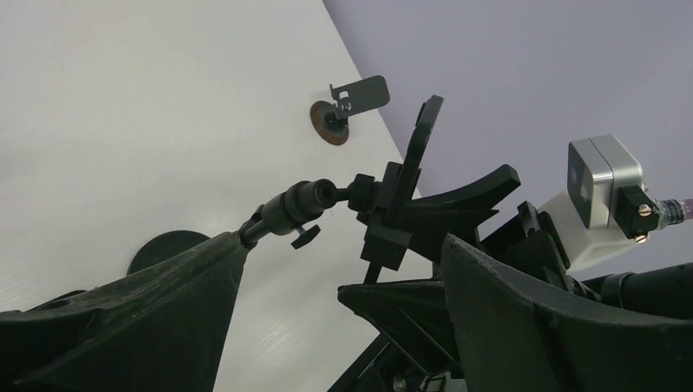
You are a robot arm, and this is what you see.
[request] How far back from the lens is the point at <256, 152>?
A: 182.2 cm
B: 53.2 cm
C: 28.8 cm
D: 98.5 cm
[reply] B
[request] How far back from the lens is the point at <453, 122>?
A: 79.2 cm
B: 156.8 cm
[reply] A
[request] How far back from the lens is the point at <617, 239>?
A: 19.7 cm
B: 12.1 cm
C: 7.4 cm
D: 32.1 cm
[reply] A
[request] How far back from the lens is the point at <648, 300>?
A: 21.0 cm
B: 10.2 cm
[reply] A
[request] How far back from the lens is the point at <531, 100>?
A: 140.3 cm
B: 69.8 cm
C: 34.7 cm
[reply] B
